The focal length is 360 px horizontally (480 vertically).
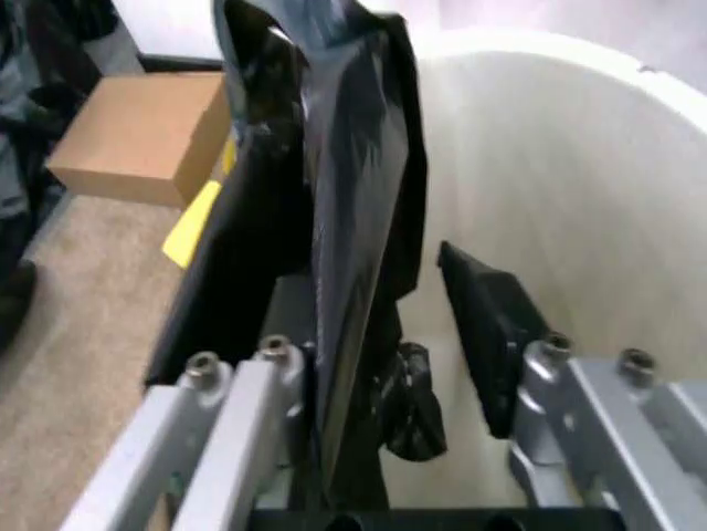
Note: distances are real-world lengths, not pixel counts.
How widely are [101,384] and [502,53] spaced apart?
1.816 ft

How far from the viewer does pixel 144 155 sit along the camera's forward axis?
58.7cm

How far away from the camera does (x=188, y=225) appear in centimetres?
53.2

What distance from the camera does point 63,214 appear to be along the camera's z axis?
653mm

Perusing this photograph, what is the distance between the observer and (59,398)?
19.36 inches

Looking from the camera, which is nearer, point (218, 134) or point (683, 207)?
point (683, 207)

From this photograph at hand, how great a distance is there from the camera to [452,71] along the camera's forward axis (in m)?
0.207

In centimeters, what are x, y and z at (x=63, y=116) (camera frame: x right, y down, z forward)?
(-58.0, -23.1, 72.5)

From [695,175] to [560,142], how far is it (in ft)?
0.193

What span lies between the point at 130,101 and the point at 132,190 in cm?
14.9

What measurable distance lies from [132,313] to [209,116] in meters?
0.268

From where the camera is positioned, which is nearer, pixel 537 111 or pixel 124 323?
pixel 537 111

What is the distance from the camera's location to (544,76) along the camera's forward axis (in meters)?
0.187

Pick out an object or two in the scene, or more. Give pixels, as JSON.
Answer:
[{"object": "garbage bag", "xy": [354, 221]}]

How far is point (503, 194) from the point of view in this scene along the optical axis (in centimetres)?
23.1

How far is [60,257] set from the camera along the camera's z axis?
60.7 cm

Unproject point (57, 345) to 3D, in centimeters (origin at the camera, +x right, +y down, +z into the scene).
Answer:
(-43.2, 8.6, 53.0)

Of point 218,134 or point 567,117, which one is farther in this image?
point 218,134
